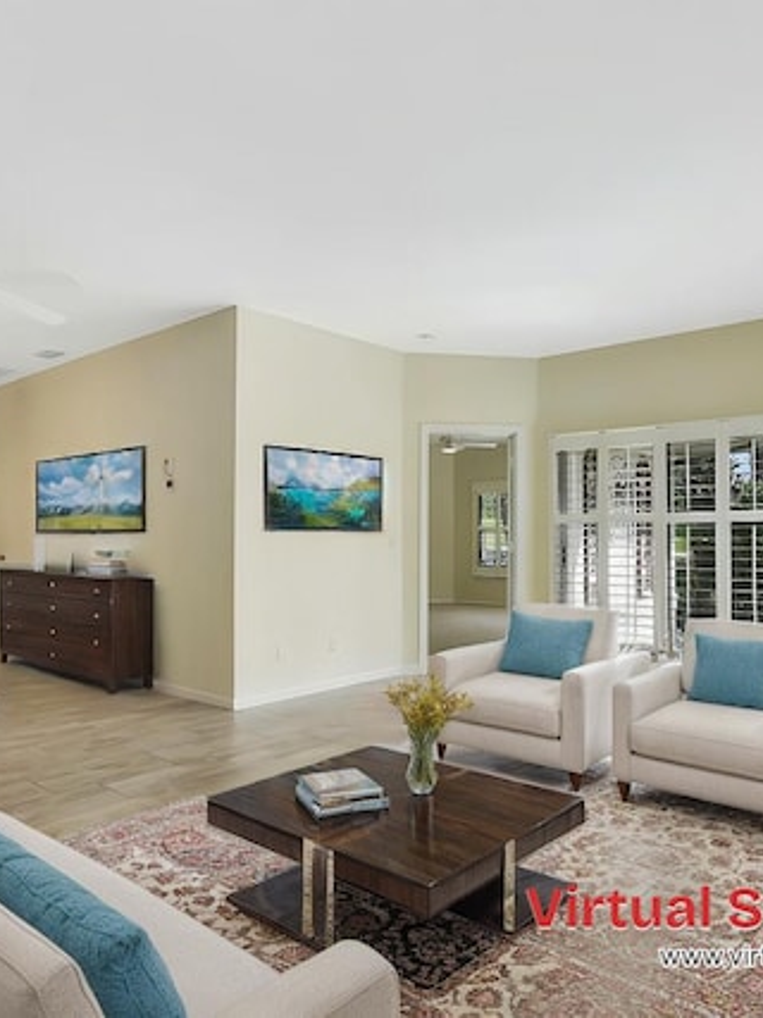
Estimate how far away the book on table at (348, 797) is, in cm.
257.8
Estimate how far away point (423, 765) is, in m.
2.750
